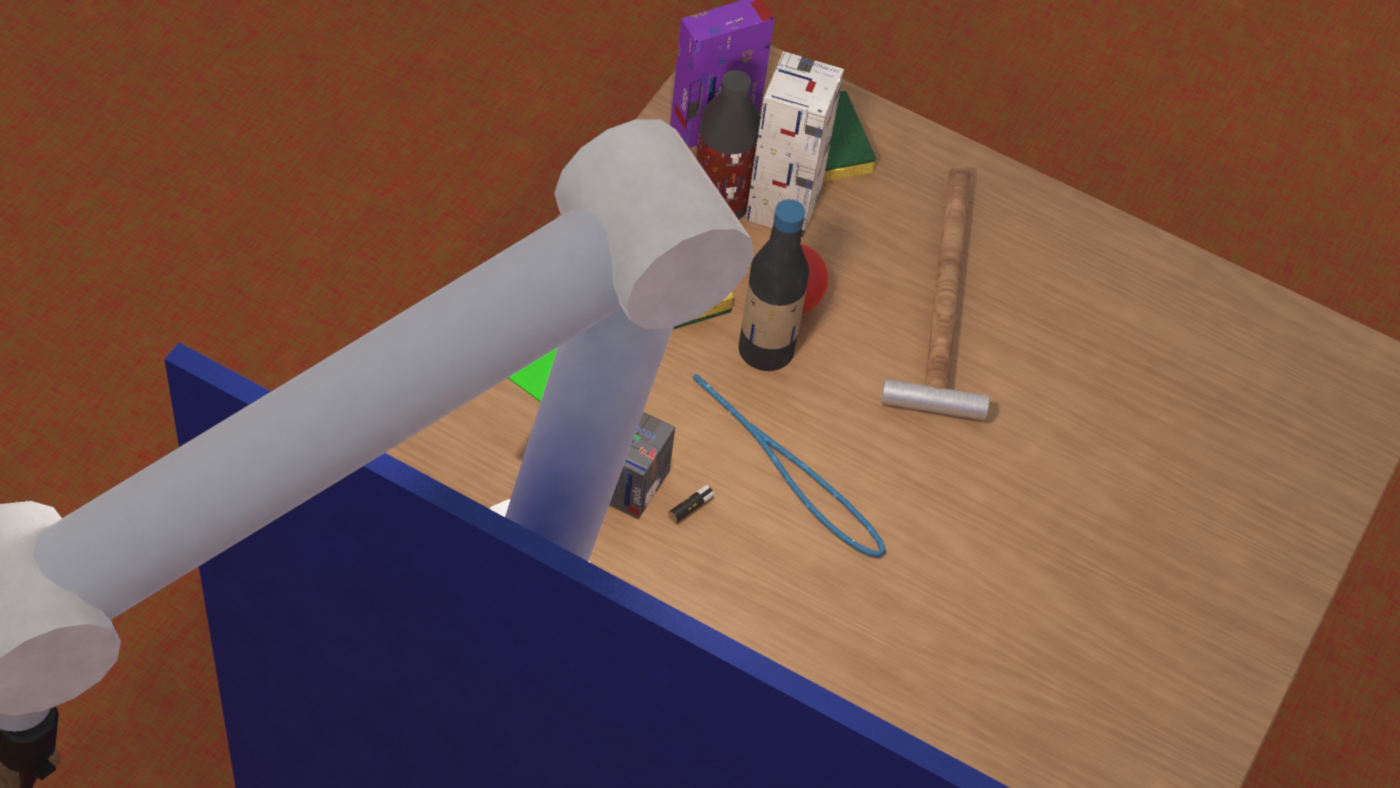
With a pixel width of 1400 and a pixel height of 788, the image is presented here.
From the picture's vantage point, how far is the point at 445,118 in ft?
12.12

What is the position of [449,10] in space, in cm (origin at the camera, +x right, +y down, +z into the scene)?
(-38.6, -59.1, 381.9)

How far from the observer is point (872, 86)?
12.463ft

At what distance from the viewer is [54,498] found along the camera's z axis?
10.707 ft

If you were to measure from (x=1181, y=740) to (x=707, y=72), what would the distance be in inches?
34.35

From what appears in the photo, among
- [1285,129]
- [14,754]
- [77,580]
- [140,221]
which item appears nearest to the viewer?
[77,580]

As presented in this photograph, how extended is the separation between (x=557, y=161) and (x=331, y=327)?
0.44m

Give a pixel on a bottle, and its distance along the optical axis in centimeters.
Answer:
[776, 293], 250.6 centimeters

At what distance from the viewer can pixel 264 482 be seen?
1848 millimetres

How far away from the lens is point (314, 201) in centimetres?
358.3

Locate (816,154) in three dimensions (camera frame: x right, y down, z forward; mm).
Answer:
(123, -252, 2610)

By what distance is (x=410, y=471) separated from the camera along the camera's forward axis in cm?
197.2

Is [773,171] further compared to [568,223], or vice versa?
[773,171]

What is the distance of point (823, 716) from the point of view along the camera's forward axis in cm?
188.0

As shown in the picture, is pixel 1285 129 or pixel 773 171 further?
pixel 1285 129

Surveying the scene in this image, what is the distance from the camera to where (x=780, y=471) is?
8.331 ft

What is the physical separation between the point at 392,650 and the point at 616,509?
37.7cm

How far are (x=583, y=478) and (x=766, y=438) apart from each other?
0.51 m
